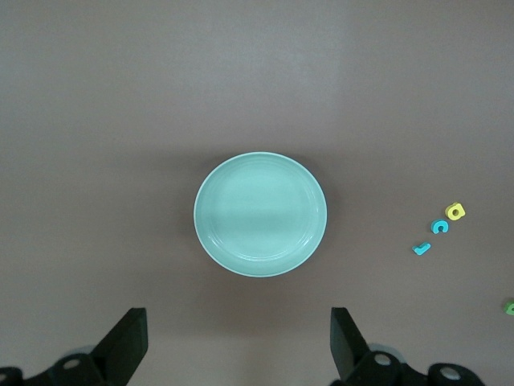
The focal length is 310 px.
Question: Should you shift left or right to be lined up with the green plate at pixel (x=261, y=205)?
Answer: right

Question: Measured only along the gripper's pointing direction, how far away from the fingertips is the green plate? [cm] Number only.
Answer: 32.1

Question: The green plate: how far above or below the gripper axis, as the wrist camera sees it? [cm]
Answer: 2.0 up

